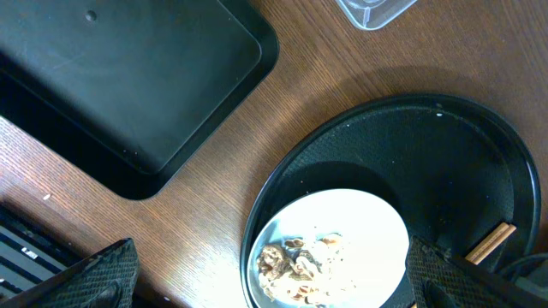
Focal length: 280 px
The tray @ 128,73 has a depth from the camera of ten inches.
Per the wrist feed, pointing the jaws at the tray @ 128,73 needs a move up.
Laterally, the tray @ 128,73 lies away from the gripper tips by five inches to the left.
